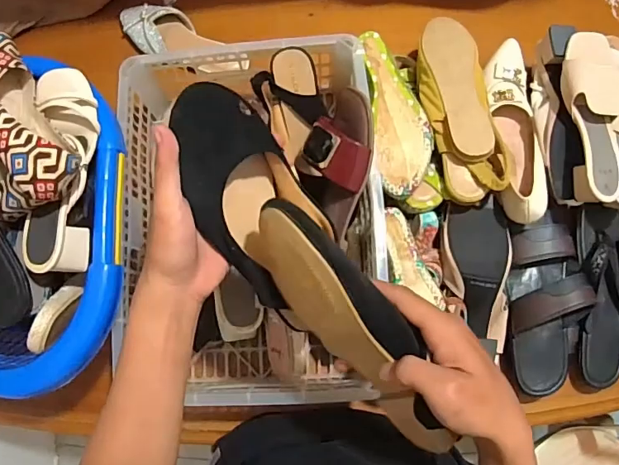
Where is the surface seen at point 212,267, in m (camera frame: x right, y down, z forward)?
(-0.078, 0.028, 0.410)

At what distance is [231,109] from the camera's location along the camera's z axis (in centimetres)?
36.6

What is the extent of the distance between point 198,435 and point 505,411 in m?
0.469

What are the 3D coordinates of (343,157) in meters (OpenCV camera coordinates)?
(0.040, -0.085, 0.577)

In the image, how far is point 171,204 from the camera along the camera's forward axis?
1.182ft

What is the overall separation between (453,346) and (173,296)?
21.0cm

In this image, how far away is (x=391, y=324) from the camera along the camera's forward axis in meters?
0.356

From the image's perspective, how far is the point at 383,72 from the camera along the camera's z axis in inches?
24.66

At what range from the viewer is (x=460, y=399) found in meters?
0.314

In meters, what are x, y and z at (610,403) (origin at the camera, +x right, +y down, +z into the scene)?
(0.468, 0.257, 0.652)

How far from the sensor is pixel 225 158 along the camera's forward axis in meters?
0.373

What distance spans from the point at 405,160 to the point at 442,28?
0.710ft

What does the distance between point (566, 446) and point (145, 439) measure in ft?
3.112

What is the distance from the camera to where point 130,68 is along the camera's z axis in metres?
0.616

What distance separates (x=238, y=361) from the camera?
0.679 m

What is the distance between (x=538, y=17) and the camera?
2.536 feet
